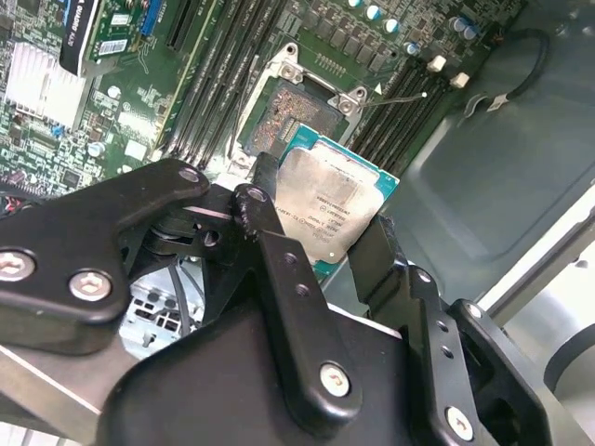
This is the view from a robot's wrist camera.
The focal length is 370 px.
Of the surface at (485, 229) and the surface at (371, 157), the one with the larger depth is the surface at (371, 157).
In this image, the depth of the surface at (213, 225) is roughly 10.9 cm.
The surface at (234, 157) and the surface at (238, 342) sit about 21.5 cm from each other.
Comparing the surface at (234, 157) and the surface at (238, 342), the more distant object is the surface at (234, 157).
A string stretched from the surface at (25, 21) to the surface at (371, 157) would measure 24.7 cm.
